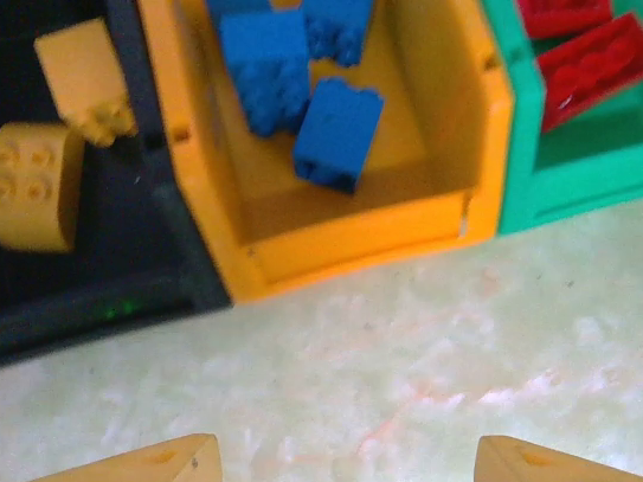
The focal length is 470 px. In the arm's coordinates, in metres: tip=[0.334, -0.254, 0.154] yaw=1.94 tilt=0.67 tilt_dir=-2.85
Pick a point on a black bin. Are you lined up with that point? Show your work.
Black bin: at (142, 278)
Where the gripper would land, going straight down: (332, 388)
Offset right in the picture ≈ -0.079 m
Offset up in the picture ≈ 0.046 m
Picture right, in the arm's axes = (cos(yaw), sin(yaw)) = (cos(1.94), sin(1.94)) = (-0.361, 0.933)
Picture up, in the arm's axes = (-sin(yaw), cos(yaw)) = (-0.933, -0.361)
Move = offset right × picture right + offset up × picture up = -0.079 × (-0.361, 0.933) + 0.046 × (-0.933, -0.361) = (-0.014, -0.090) m
New position = tip + move = (0.334, -0.254) + (-0.014, -0.090) = (0.320, -0.344) m
Distance to move = √((-0.014)² + (-0.090)²) = 0.091 m
Lined up (within 0.02 m)? 0.091 ≥ 0.02, so no
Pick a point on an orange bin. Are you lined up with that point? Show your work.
Orange bin: at (354, 225)
Where the gripper would land, going straight down: (332, 388)
Offset right in the picture ≈ 0.007 m
Offset up in the picture ≈ 0.069 m
Picture right, in the arm's axes = (cos(yaw), sin(yaw)) = (cos(1.94), sin(1.94)) = (-0.361, 0.933)
Picture up, in the arm's axes = (-sin(yaw), cos(yaw)) = (-0.933, -0.361)
Move = offset right × picture right + offset up × picture up = 0.007 × (-0.361, 0.933) + 0.069 × (-0.933, -0.361) = (-0.067, -0.018) m
New position = tip + move = (0.334, -0.254) + (-0.067, -0.018) = (0.267, -0.272) m
Distance to move = √((-0.067)² + (-0.018)²) = 0.069 m
Lined up (within 0.02 m)? 0.069 ≥ 0.02, so no
